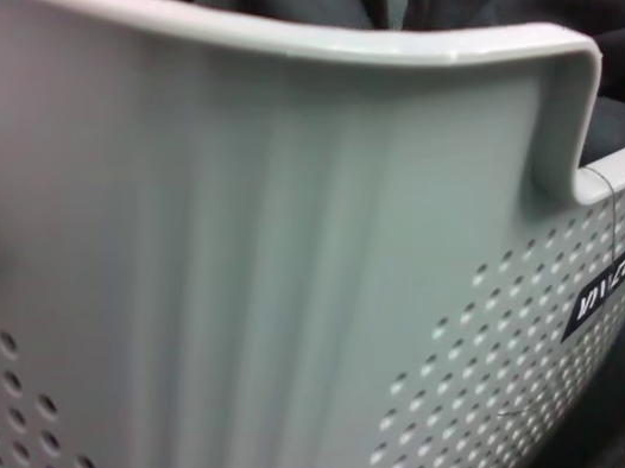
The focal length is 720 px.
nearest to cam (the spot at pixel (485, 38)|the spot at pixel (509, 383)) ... The spot at pixel (485, 38).
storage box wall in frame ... Yes.
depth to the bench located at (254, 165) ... No bench visible.
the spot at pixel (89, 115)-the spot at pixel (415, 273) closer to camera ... The spot at pixel (89, 115).
